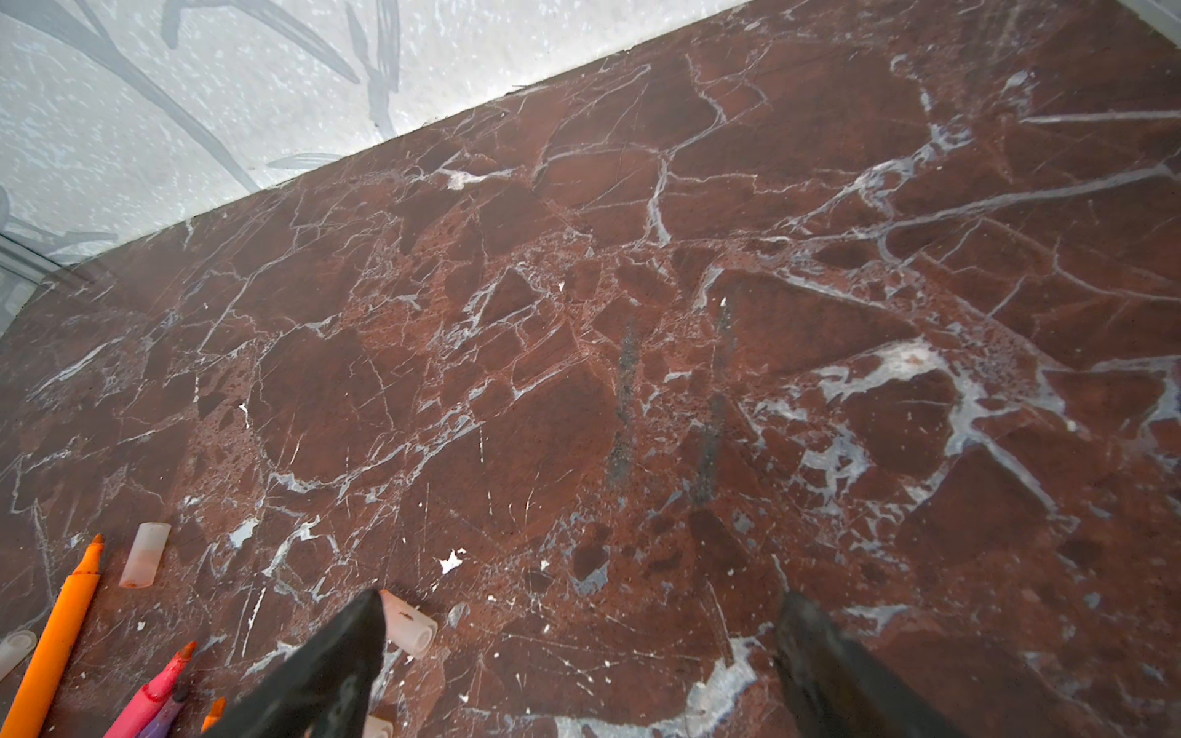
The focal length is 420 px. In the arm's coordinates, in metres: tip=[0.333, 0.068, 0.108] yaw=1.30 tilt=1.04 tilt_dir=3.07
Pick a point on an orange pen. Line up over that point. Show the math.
Orange pen: pixel (83, 580)
Going straight down, the gripper lands at: (646, 621)
Offset right in the image ≈ -0.374 m
Offset up in the image ≈ 0.029 m
Image right, in the arm's axes = (cos(yaw), sin(yaw)) = (cos(1.30), sin(1.30)) = (0.267, 0.964)
Image up, in the arm's axes = (-sin(yaw), cos(yaw)) = (-0.964, 0.267)
Move = offset right · image right + offset up · image up = -0.374 · (0.267, 0.964) + 0.029 · (-0.964, 0.267) = (-0.128, -0.353) m
New position = tip + move = (0.333, 0.068) + (-0.128, -0.353) = (0.205, -0.285) m
Length of the move = √((-0.128)² + (-0.353)²) = 0.375 m
Lined up already (within 0.02 m)? 0.375 ≥ 0.02, so no
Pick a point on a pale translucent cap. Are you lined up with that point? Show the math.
Pale translucent cap: pixel (145, 555)
Going straight down, the gripper lands at: (646, 621)
Offset right in the image ≈ -0.322 m
Offset up in the image ≈ 0.041 m
Image right, in the arm's axes = (cos(yaw), sin(yaw)) = (cos(1.30), sin(1.30)) = (0.267, 0.964)
Image up, in the arm's axes = (-sin(yaw), cos(yaw)) = (-0.964, 0.267)
Move = offset right · image right + offset up · image up = -0.322 · (0.267, 0.964) + 0.041 · (-0.964, 0.267) = (-0.125, -0.299) m
New position = tip + move = (0.333, 0.068) + (-0.125, -0.299) = (0.208, -0.231) m
Length of the move = √((-0.125)² + (-0.299)²) = 0.324 m
Lined up (within 0.02 m)? 0.324 ≥ 0.02, so no
